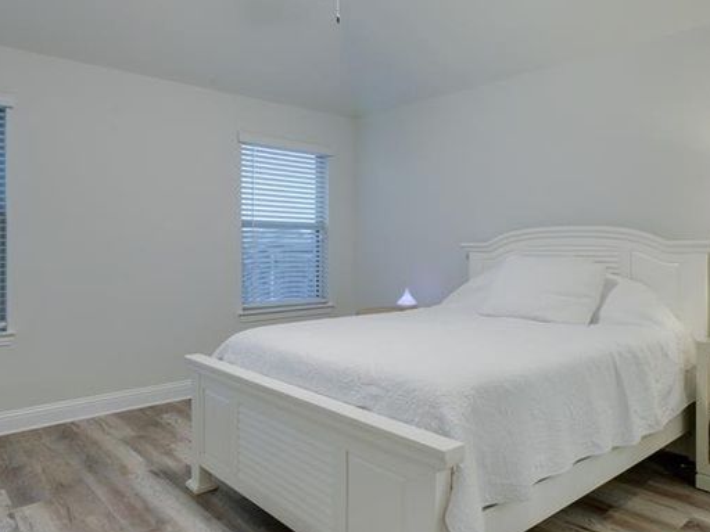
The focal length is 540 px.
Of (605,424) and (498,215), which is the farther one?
(498,215)

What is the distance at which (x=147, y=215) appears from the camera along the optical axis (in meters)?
3.97

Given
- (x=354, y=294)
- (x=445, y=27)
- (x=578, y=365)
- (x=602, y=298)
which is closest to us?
(x=578, y=365)

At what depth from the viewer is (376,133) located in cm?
490

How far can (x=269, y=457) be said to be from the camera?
2124 mm

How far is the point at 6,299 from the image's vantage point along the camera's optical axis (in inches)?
137

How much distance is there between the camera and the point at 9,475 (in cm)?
284

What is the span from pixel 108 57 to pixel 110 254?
129 centimetres

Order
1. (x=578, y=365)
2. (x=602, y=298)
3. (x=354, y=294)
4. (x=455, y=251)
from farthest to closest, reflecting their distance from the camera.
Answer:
1. (x=354, y=294)
2. (x=455, y=251)
3. (x=602, y=298)
4. (x=578, y=365)

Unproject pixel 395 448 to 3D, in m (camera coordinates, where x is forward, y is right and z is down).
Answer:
(1.55, 0.12, 0.52)

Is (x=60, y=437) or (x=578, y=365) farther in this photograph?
(x=60, y=437)

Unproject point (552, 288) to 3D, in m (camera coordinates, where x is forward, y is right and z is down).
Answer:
(2.94, 1.11, 0.13)

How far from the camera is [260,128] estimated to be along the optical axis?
448cm

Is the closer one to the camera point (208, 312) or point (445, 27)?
point (445, 27)

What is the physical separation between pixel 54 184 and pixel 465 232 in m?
2.81

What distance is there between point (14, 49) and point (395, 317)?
2815 mm

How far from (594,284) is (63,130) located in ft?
11.2

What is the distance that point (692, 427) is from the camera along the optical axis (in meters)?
2.74

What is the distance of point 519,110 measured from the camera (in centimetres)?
373

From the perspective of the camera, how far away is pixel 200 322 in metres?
4.27

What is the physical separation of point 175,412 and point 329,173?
239 cm

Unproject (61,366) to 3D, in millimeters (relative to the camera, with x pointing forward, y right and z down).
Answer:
(3666, -1869, 643)

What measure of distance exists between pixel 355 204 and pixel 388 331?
274 centimetres
